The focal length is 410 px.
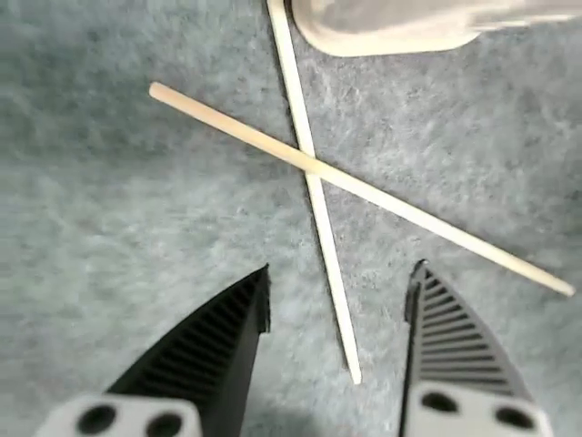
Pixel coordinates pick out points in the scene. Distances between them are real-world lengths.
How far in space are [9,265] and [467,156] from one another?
0.669 feet

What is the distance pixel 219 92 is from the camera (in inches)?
6.09

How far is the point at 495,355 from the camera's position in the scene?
0.084m

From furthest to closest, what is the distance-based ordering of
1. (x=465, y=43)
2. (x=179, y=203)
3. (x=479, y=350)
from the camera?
(x=179, y=203), (x=465, y=43), (x=479, y=350)

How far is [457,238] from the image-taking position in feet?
0.558

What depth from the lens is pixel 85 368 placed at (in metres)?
0.207

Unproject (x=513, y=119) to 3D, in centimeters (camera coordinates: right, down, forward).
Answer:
(8.2, -3.6, 15.3)

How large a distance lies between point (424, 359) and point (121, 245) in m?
0.138

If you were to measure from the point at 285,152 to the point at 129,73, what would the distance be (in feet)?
0.213

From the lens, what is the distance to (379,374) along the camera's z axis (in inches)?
7.91

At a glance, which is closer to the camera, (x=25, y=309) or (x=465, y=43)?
(x=465, y=43)

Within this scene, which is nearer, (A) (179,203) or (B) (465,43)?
(B) (465,43)

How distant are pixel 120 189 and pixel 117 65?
48 millimetres

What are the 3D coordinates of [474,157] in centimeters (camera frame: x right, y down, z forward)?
(7.0, -2.4, 15.9)

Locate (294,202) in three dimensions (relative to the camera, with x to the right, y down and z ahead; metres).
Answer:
(0.001, -0.006, 0.169)

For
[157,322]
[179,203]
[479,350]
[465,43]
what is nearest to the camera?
[479,350]

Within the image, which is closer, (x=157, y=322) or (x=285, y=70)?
(x=285, y=70)

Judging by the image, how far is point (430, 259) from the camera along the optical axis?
176mm

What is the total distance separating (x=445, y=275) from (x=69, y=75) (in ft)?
0.561

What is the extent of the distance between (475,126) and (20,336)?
0.747ft

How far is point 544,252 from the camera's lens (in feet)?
0.567

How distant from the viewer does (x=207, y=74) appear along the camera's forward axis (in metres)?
0.153

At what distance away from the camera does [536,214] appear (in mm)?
166
